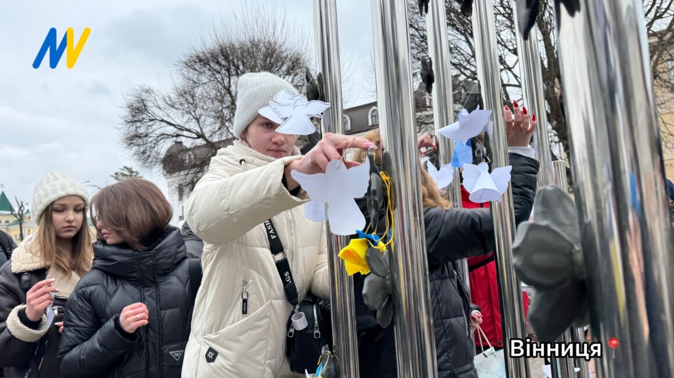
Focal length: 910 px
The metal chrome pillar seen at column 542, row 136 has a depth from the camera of 2.3 meters.
